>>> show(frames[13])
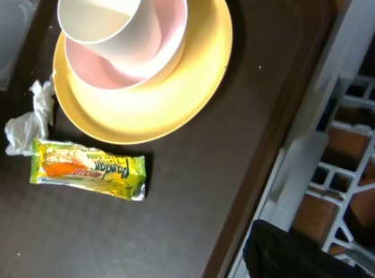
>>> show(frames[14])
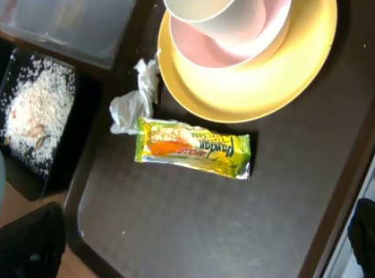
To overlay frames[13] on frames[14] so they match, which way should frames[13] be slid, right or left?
Right.

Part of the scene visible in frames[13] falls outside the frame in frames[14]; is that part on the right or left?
Right.

